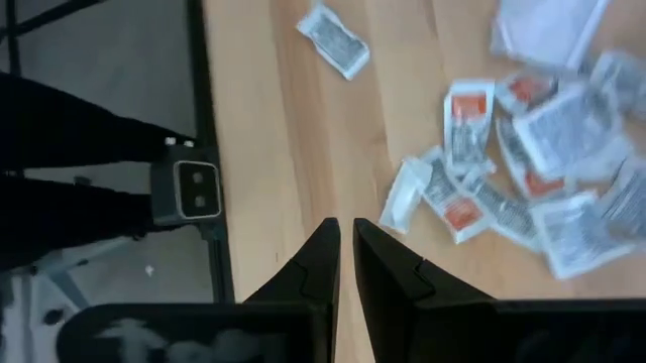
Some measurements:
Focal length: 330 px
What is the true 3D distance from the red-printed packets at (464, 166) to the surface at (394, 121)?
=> around 5.9cm
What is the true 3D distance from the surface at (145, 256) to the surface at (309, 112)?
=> around 129.2cm
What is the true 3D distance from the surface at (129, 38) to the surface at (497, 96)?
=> around 153.7cm
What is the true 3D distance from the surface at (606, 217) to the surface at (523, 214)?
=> around 4.1cm
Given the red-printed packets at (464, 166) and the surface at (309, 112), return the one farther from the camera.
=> the surface at (309, 112)
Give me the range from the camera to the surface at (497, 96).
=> around 21.6cm
